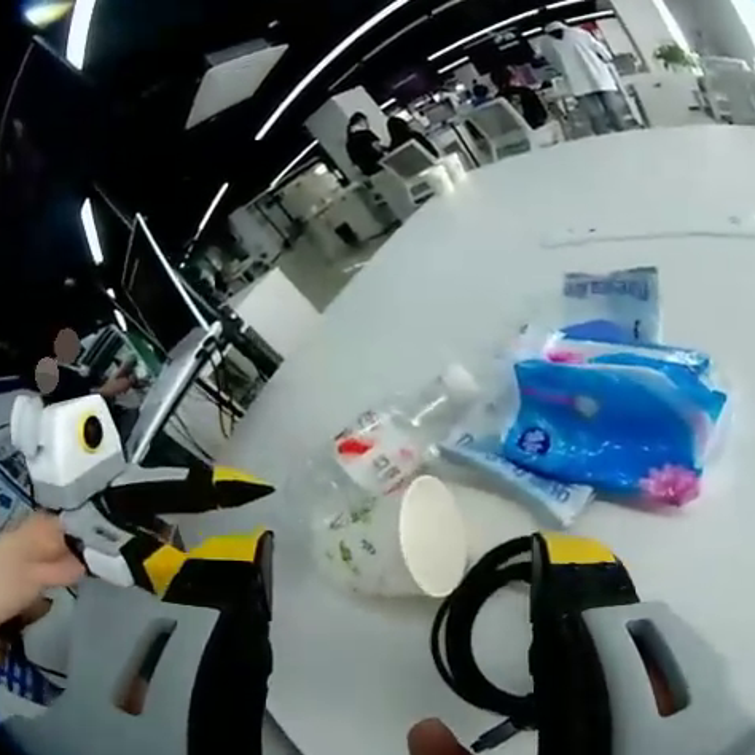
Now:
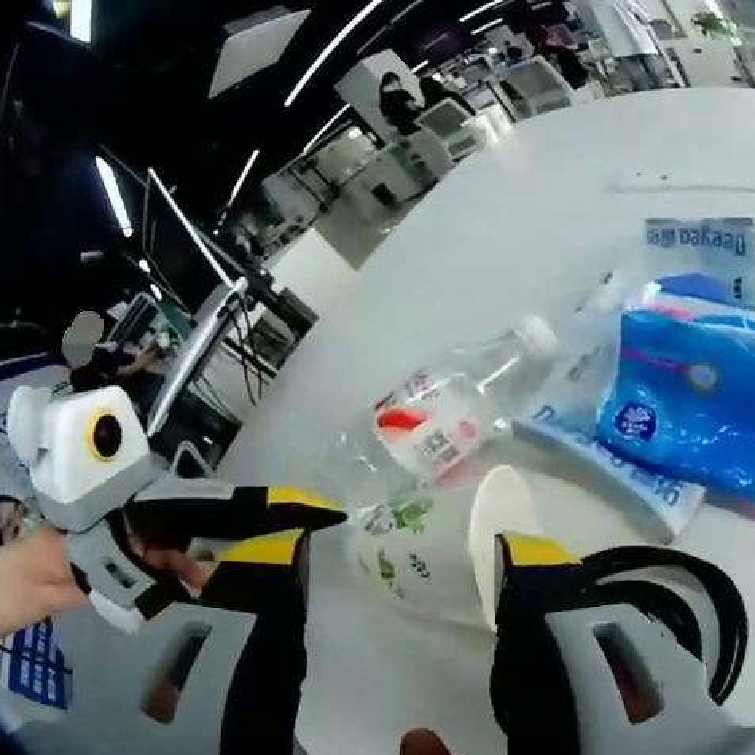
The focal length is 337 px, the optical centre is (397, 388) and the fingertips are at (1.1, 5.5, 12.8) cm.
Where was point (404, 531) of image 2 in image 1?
[357, 524]
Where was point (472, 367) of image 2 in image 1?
[409, 405]
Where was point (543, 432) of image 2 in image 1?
[461, 453]
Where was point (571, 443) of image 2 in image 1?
[481, 460]
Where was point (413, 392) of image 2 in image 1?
[364, 426]
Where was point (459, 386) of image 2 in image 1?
[398, 421]
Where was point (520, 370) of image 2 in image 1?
[445, 407]
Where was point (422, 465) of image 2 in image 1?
[373, 482]
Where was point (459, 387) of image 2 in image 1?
[398, 422]
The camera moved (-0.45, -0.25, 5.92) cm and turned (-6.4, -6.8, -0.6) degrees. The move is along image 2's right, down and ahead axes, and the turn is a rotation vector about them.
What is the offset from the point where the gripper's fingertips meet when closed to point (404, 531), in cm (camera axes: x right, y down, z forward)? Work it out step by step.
Match in image 1: (357, 524)
Lens distortion: small
Without the rotation = (357, 524) rotated by (6.4, 6.8, 0.6) degrees = (397, 481)
Parallax in y = 481 − 531 = -50 px
Pixels from centre = 481 − 388 = 93 px
Depth = (focal length × move down − pixels from centre × move ahead) ÷ parallax = (337 × (-0.25) − 93 × 5.92) ÷ (-50) = (-84.25 − 550.56) ÷ (-50) = -634.81 ÷ (-50) = 12.7 cm
Right of the camera ≈ 0.3 cm
Down from the camera ≈ 5.8 cm
From the fingertips = (right, down, depth) − fingertips = (0.3, 5.8, 12.7) − (1.1, 5.5, 12.8) = (-0.8, 0.3, -0.1) cm
Between the fingers? yes
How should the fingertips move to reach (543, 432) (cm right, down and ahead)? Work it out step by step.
Match in image 1: (461, 453)
Lens distortion: too large to triangulate
Depth by eye ≈ 15.1 cm
Right of the camera ≈ 7.1 cm
Down from the camera ≈ 2.1 cm
From the fingertips = (right, down, depth) − fingertips = (7.1, 2.1, 15.1) − (1.1, 5.5, 12.8) = (6.0, -3.4, 2.3) cm
Between the fingers? no
